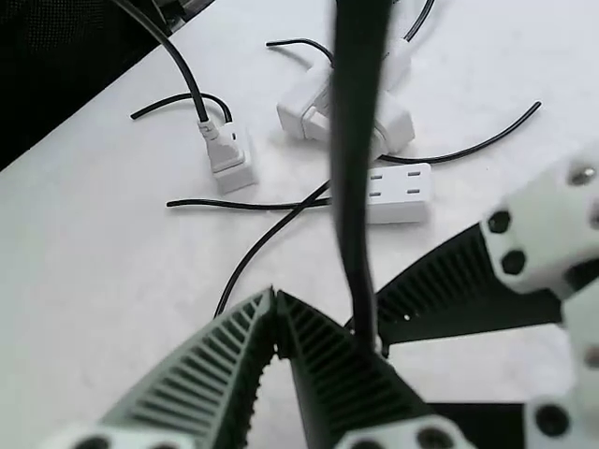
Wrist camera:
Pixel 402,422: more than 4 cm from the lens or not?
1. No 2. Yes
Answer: 2
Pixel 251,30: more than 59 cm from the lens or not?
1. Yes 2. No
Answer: 2
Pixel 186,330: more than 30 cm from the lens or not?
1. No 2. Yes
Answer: 1
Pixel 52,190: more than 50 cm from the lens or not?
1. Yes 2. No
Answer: 2
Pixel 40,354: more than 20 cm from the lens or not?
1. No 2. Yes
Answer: 2
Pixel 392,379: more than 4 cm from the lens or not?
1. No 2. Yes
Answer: 2
